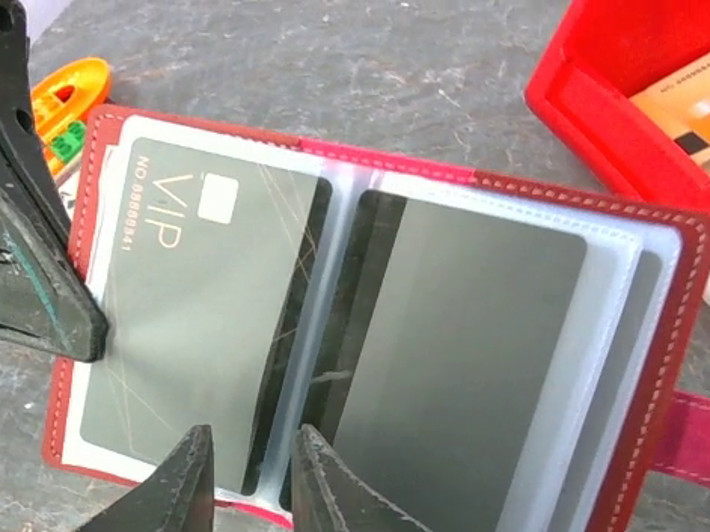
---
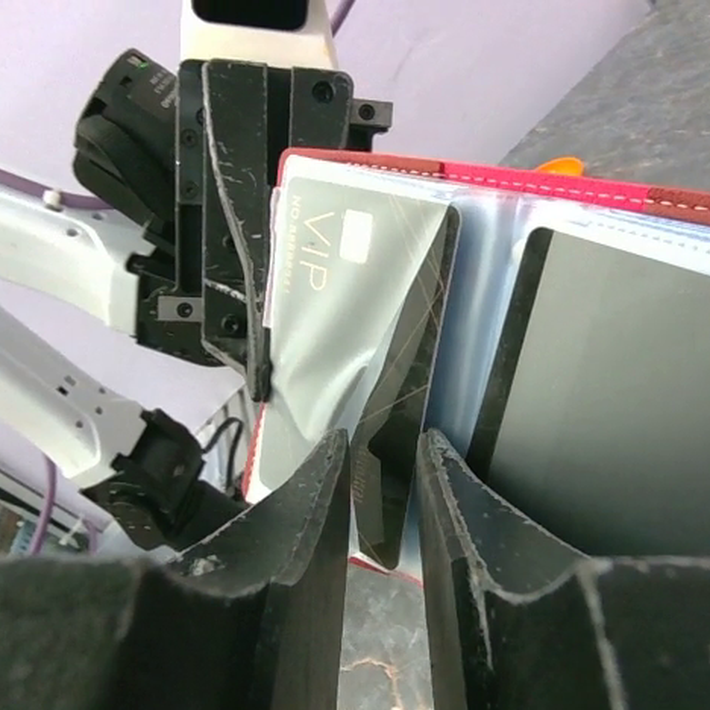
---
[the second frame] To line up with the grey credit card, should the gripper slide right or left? Right
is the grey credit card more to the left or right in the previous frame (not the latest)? Left
